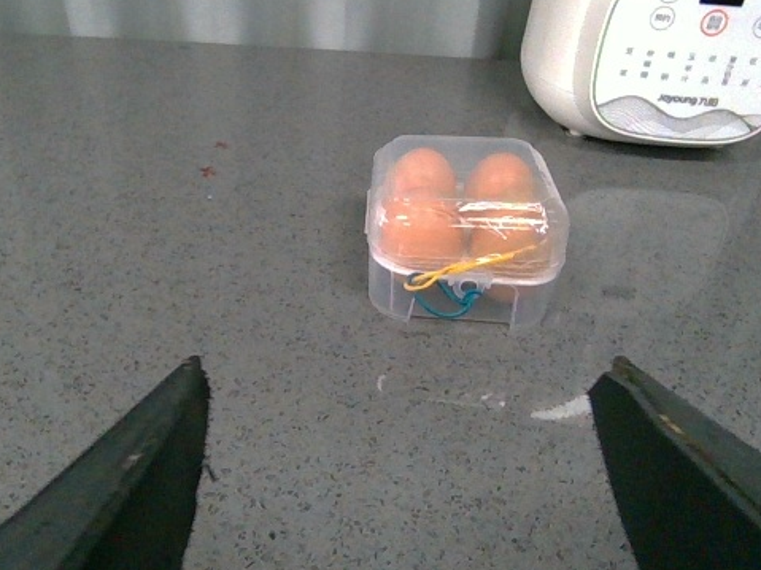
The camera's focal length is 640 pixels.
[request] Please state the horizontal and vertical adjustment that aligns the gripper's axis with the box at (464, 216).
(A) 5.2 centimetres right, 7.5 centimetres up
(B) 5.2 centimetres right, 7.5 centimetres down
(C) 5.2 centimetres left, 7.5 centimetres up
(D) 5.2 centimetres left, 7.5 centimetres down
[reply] B
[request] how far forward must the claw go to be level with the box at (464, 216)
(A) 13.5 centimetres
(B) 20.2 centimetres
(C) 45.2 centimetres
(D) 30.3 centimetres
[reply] B
